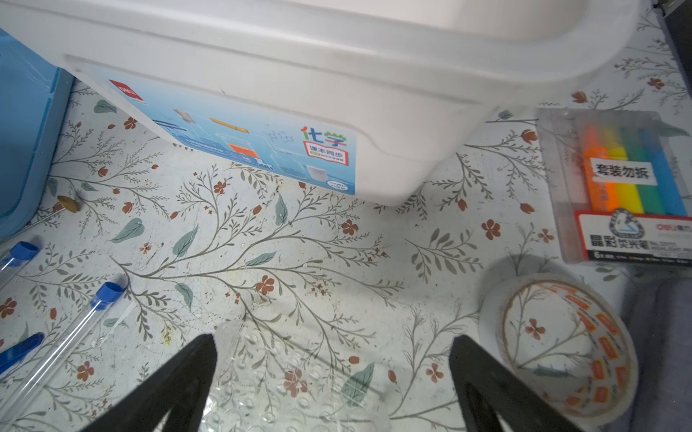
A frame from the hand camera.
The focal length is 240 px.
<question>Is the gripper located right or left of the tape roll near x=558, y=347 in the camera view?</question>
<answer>left</answer>
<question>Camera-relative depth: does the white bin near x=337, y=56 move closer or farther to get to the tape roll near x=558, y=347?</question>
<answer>farther</answer>
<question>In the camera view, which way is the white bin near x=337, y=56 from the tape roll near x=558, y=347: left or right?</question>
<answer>left</answer>
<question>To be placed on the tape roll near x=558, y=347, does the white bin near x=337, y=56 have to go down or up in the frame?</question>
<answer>down</answer>
